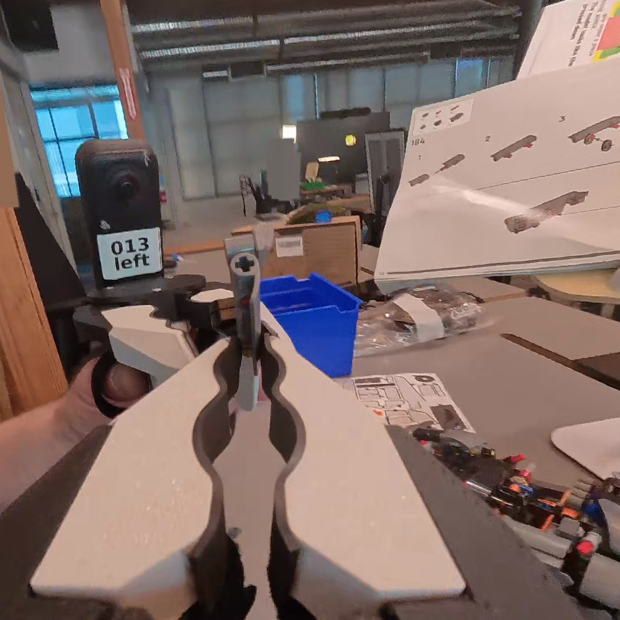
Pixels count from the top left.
> So how far away from us is point x=348, y=568 in this picture?
Somewhere near 6.2 cm.
> Not the pixel distance, the real one: how far is point x=348, y=568 from point x=428, y=131?
Roughly 49.5 cm.
> In terms of distance to the camera, which is greater: point x=454, y=356 or point x=452, y=159?
My answer is point x=454, y=356.
> I'd like the distance from the camera to point x=351, y=448.
Roughly 8.7 cm from the viewpoint.
> Is the gap between the camera and point x=615, y=140 smaller than 90 cm? Write 1 for yes and 0 for no.
1
> What's the range from the camera to point x=550, y=453?
I'd estimate 42.1 cm.
